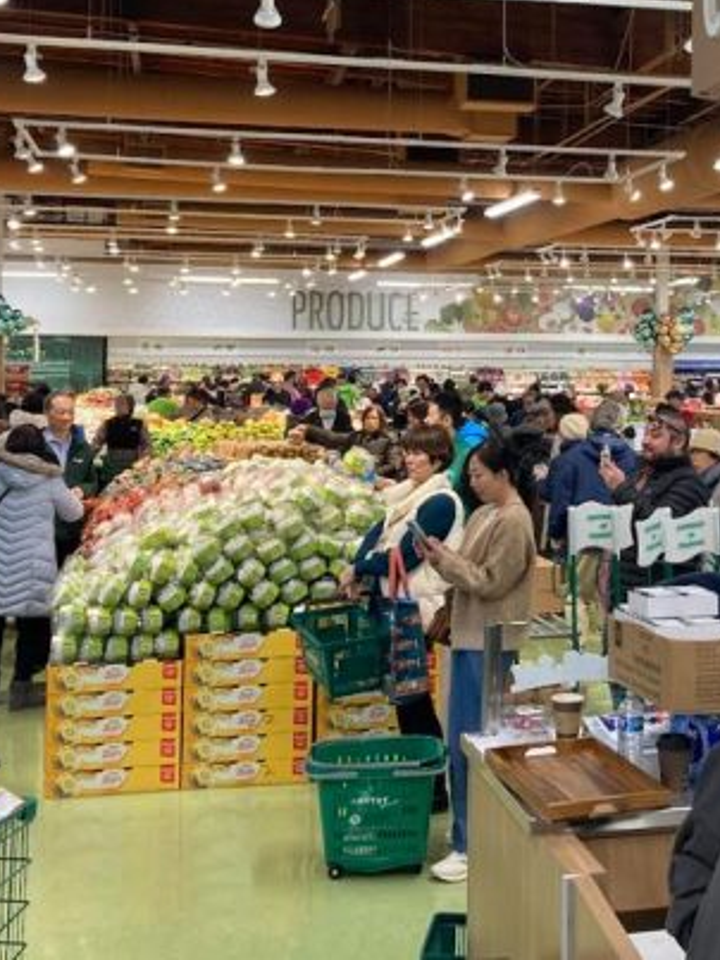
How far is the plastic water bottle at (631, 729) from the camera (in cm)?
377.9
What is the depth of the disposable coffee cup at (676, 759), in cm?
341.0
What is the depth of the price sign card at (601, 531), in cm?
591.8
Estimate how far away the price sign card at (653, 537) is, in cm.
575.0
